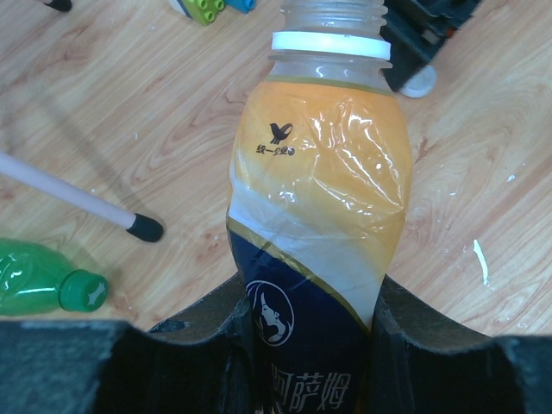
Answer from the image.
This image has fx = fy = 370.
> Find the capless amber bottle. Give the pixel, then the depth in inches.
(320, 181), 3 inches
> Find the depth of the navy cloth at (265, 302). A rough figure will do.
This photo doesn't show any navy cloth.
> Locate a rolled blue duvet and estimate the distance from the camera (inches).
This photo doesn't show any rolled blue duvet.
